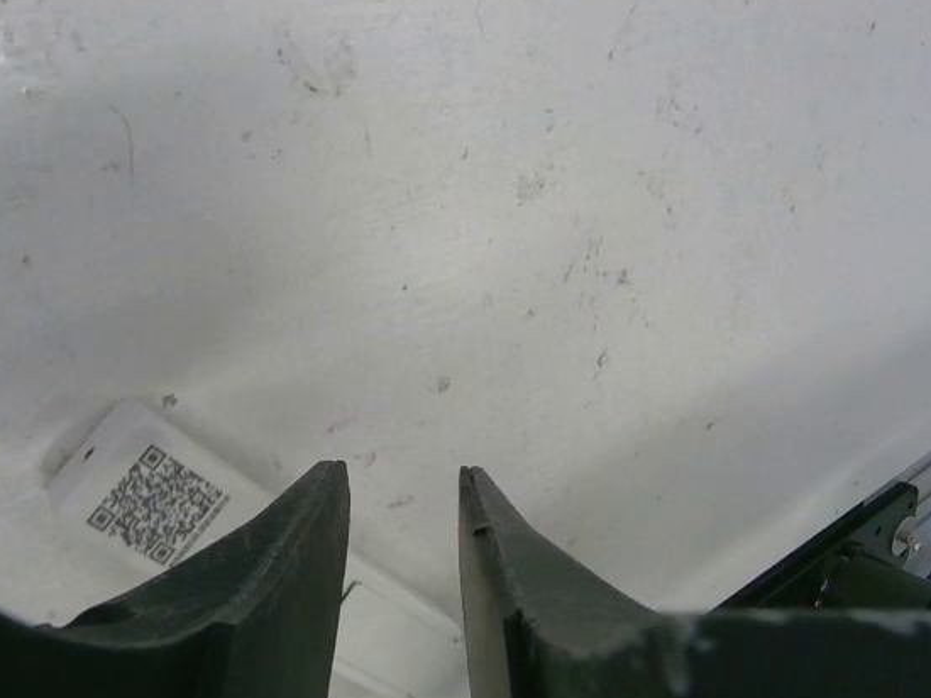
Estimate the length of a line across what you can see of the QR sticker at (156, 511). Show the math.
Real size ≈ 2.5 cm
Edges: (129, 546), (190, 469)
Apparent size = √((190 - 129)² + (546 - 469)²) = 98 px
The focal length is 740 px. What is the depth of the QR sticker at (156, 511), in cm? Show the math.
Distance from the camera = focal length × real size / apparent size = 740 × 2.5 / 98 = 18.9 cm
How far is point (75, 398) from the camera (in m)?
0.194
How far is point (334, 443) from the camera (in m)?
0.241
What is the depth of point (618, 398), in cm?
31.2
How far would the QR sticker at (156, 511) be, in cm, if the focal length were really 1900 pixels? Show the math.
Distance from the camera = focal length × real size / apparent size = 1900 × 2.5 / 98 = 48.5 cm
